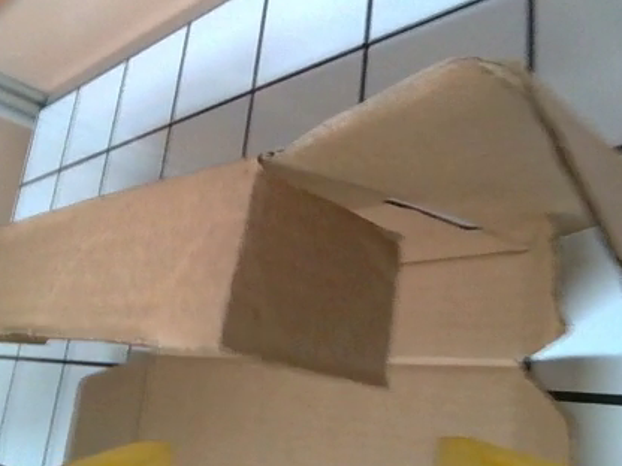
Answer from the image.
Q1. I need the actual distance from the surface at (120, 84) to the surface at (376, 350), not the on-screen one. Round it.
A1. Approx. 51 centimeters.

Q2. I need the actual distance from the surface at (358, 265) to the surface at (23, 259), not the on-screen one. Round it.
A2. Approx. 13 centimeters.

Q3. I need the actual distance from the surface at (8, 196) to the surface at (219, 235), not the on-screen one. Round it.
A3. Approx. 70 centimeters.

